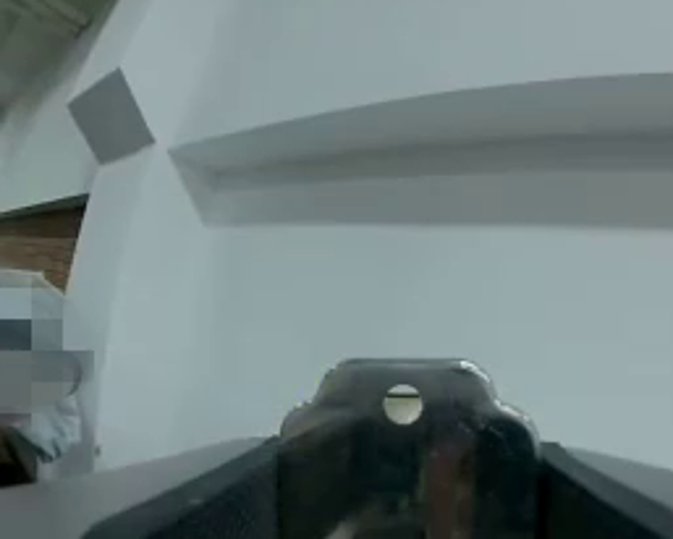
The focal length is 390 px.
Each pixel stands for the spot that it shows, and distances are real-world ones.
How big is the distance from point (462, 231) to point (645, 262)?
0.30m

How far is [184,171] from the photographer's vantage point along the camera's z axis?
1011 millimetres

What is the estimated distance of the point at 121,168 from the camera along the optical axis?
104.9 cm

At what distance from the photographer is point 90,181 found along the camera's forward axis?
4.538 feet

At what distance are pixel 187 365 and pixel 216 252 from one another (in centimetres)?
29.3

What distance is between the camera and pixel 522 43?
46.8 centimetres

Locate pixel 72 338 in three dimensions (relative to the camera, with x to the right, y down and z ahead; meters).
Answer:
(-0.723, 0.189, 1.017)

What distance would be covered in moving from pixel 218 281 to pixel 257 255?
0.472 ft

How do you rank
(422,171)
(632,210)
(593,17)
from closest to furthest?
(593,17) → (632,210) → (422,171)

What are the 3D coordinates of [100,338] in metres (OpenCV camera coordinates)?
(-0.560, 0.164, 0.900)

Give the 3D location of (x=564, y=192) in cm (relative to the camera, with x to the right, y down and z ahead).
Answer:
(35.7, -12.3, 54.8)

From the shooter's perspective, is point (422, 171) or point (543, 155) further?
point (422, 171)

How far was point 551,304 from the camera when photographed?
532 millimetres

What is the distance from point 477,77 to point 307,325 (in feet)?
1.80

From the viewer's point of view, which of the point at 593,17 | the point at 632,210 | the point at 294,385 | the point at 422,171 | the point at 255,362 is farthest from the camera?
the point at 255,362

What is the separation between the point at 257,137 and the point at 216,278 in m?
0.37

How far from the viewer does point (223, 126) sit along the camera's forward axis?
0.83 metres

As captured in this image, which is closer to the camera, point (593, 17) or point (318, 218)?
point (593, 17)

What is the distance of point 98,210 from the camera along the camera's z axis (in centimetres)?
108.4

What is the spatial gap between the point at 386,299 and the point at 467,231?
18.8cm

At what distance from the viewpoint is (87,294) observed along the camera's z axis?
1000 millimetres

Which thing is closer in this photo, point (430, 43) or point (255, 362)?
point (430, 43)

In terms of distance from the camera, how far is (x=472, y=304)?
605mm
